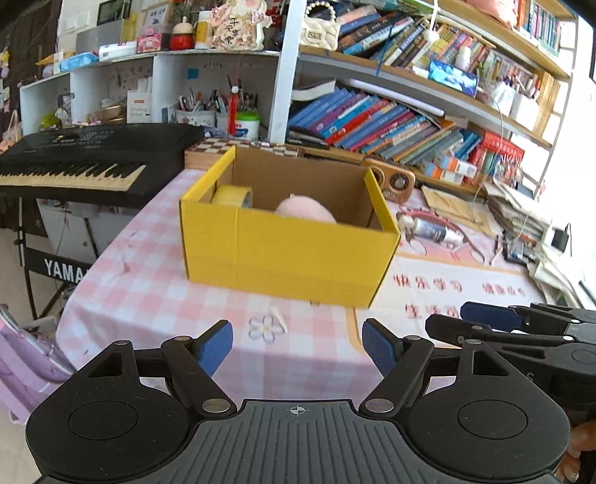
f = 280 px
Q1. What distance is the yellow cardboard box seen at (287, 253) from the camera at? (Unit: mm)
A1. 302 mm

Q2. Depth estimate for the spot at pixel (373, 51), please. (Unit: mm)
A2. 614 mm

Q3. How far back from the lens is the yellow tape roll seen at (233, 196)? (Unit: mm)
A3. 371 mm

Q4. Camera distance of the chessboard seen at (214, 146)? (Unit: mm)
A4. 630 mm

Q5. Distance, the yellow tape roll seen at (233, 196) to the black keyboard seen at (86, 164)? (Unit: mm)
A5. 531 mm

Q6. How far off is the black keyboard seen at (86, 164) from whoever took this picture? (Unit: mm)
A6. 547 mm

